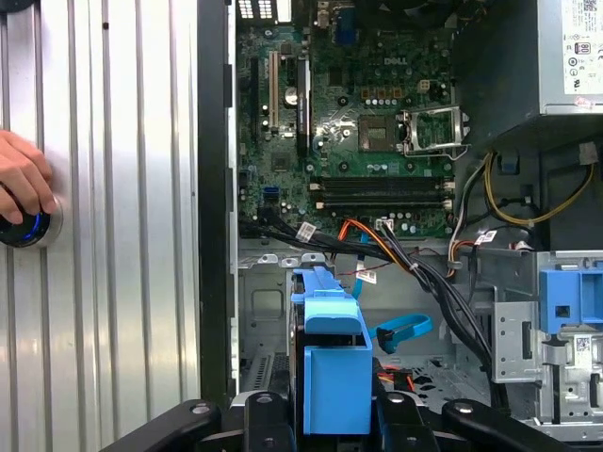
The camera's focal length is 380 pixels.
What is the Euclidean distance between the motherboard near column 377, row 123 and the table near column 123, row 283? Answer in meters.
0.347
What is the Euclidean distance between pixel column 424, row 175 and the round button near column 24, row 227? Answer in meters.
0.443
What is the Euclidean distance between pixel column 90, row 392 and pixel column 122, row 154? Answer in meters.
0.282
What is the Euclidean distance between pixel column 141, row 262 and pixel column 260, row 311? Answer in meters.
0.151
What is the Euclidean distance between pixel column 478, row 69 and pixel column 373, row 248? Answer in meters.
0.212
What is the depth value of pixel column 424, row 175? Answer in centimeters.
42.4
